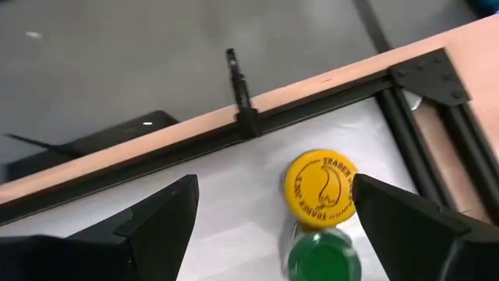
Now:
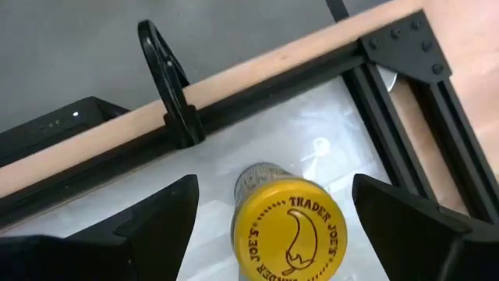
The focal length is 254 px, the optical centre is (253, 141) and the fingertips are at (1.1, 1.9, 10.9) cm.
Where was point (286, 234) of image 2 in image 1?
[320, 181]
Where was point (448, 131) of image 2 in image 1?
[467, 147]
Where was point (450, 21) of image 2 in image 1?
[469, 58]
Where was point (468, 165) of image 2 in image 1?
[488, 181]
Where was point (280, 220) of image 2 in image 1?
[316, 171]
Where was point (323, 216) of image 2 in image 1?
[345, 173]
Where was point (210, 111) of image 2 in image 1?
[266, 115]
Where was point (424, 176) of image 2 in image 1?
[445, 186]
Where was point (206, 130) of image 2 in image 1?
[263, 128]
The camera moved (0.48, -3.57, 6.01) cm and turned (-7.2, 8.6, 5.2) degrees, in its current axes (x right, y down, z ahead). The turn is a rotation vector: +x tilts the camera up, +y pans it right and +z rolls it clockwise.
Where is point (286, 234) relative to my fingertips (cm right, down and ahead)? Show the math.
Match in image 1: (320, 181)
Lens distortion: small
Corrected for the turn = (320, 181) rotated by (7.2, -8.6, -5.2) degrees = (282, 144)
Parallax in y = 144 − 234 = -90 px
Pixels from centre = 144 − 141 = 3 px
Depth = (focal length × move down − pixels from centre × move ahead) ÷ parallax = (254 × (-3.57) − 3 × 6.01) ÷ (-90) = (-906.78 − 18.03) ÷ (-90) = -924.81 ÷ (-90) = 10.3 cm
Right of the camera = (x − centre x) × depth ÷ focal length = (286 − 253) × 10.3 ÷ 254 = 1.3 cm
Down from the camera = (y − centre y) × depth ÷ focal length = (234 − 141) × 10.3 ÷ 254 = 3.8 cm
Offset = (right, down, depth) − fingertips = (1.3, 3.8, 10.3) − (1.1, 1.9, 10.9) = (0.2, 1.9, -0.6) cm
Between the fingers? maybe
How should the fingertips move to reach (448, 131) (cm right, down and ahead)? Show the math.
Match in image 1: (467, 147)
Lens distortion: small
Corrected for the turn = (467, 147) rotated by (7.2, -8.6, -5.2) degrees = (409, 100)
Parallax in x = 409 − 448 = -39 px
Pixels from centre = 409 − 253 = 156 px
Depth = (focal length × move right − pixels from centre × move ahead) ÷ parallax = (254 × 0.48 − 156 × 6.01) ÷ (-39) = (121.92 − 937.56) ÷ (-39) = -815.64 ÷ (-39) = 20.9 cm
Right of the camera ≈ 16.2 cm
Down from the camera ≈ -0.8 cm
Offset = (right, down, depth) − fingertips = (16.2, -0.8, 20.9) − (1.1, 1.9, 10.9) = (15.1, -2.7, 10.0) cm
Between the fingers? no
